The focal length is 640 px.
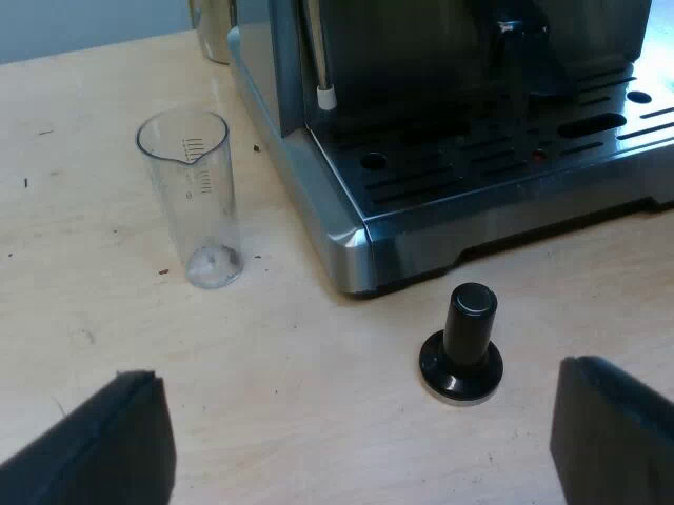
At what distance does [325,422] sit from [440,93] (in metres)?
0.27

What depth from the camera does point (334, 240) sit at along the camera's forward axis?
0.40 metres

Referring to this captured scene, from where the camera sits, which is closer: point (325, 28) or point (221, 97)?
point (325, 28)

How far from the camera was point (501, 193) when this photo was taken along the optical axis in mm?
419

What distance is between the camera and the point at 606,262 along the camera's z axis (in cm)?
45.0

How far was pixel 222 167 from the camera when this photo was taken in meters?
0.37

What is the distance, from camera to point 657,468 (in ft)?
0.28

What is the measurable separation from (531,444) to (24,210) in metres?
0.40

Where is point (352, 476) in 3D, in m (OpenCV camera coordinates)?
(0.004, 0.111, 0.343)

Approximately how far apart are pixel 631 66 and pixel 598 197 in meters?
0.15

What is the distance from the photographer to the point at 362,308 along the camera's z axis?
16.61 inches

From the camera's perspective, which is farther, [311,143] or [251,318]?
[311,143]

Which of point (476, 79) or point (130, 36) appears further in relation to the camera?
point (130, 36)

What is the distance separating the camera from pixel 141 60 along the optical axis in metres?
0.65

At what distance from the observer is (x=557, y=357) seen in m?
0.40

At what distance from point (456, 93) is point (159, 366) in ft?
0.97

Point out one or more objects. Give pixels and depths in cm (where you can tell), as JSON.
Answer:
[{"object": "clear measuring glass", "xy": [201, 195]}, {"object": "espresso machine", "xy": [463, 137], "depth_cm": 46.0}, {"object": "black knob", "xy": [463, 346], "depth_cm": 35.2}]

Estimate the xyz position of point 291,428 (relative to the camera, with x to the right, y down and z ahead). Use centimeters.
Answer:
(-3.1, 9.1, 36.2)
